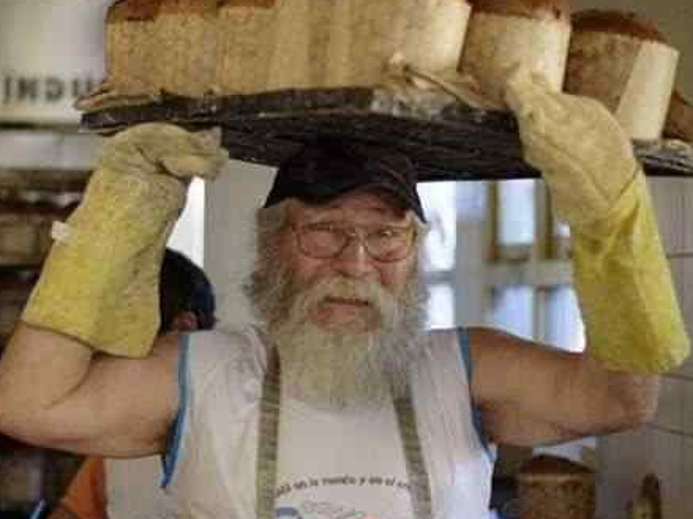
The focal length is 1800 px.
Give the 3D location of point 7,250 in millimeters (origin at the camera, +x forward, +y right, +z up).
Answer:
(5230, -987, 27)

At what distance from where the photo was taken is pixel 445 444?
2.41 m

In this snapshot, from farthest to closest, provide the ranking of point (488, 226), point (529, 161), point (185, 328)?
point (488, 226) > point (185, 328) > point (529, 161)

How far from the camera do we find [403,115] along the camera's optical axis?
6.54ft

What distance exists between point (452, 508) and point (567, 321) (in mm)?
3186

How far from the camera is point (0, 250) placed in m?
5.23

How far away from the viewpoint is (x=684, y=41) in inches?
151

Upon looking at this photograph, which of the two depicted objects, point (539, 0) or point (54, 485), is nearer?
point (539, 0)

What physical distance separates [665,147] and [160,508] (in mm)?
1376

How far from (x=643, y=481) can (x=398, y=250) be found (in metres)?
1.87

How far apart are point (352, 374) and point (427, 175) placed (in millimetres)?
402

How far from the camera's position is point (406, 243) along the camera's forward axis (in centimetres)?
243

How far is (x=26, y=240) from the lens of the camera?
5.23 meters

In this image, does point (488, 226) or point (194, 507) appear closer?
point (194, 507)

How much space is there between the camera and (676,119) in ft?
7.55

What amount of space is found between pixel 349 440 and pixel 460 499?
0.17m

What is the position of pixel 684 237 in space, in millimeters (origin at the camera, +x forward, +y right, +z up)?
(3856, 725, 47)

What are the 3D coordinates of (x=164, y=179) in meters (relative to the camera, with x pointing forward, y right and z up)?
(2.19, -0.22, 0.10)

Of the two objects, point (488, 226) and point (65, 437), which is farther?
point (488, 226)

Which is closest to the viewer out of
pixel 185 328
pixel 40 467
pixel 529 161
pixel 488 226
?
pixel 529 161

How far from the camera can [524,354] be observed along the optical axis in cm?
247

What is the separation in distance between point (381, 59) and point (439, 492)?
2.10 ft

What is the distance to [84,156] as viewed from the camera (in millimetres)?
5980
